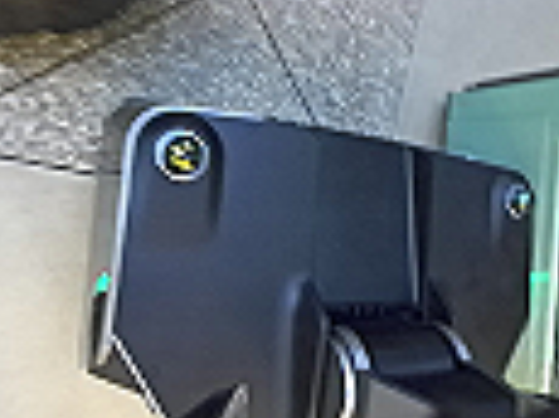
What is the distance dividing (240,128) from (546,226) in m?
0.607

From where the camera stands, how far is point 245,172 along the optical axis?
20.87 inches

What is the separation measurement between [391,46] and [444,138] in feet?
0.793

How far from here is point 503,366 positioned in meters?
0.724

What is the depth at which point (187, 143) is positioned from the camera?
48.4 cm

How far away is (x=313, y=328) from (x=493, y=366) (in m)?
0.385

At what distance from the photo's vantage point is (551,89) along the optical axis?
74.6 centimetres

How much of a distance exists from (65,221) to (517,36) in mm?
1074

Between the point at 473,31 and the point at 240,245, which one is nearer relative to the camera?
the point at 240,245

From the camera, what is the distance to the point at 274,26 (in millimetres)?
808

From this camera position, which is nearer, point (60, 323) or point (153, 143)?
point (153, 143)

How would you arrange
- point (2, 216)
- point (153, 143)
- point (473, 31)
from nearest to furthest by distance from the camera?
point (153, 143) < point (2, 216) < point (473, 31)

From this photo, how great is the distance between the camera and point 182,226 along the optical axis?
19.90 inches

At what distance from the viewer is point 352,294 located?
59.7cm

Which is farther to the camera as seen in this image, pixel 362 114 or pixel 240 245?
pixel 362 114

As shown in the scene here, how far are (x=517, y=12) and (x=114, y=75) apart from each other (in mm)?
946

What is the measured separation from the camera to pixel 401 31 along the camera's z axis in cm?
91.7

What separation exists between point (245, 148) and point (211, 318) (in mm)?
203

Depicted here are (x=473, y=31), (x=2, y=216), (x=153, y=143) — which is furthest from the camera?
(x=473, y=31)

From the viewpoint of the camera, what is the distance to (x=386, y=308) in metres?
0.628

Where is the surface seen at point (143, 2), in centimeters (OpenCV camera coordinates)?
(-21.5, -32.9, 71.4)

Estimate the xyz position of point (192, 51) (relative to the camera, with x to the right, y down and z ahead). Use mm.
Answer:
(-146, -266, 750)

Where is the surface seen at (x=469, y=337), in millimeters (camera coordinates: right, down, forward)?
(303, 207, 688)
